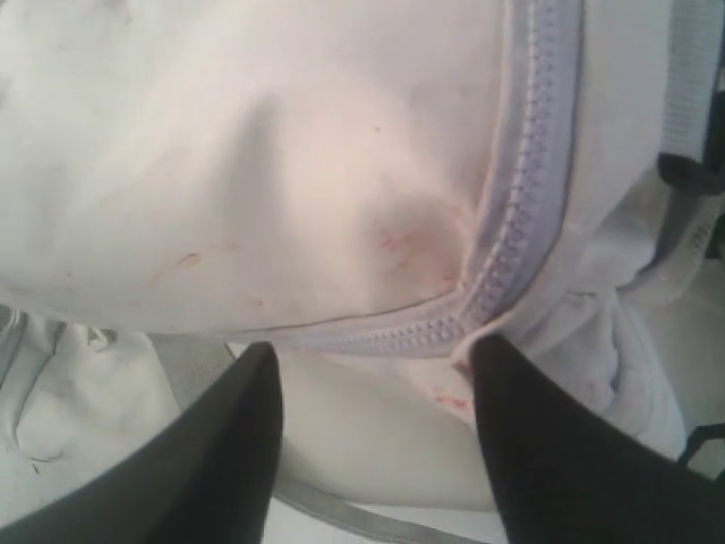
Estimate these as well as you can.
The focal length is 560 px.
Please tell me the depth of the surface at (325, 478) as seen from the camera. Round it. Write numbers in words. thirty-one centimetres
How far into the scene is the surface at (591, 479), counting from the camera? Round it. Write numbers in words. seven centimetres
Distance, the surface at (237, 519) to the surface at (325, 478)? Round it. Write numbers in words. twenty-three centimetres
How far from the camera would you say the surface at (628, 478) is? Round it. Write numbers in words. seven centimetres
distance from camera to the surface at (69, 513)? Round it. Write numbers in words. six centimetres
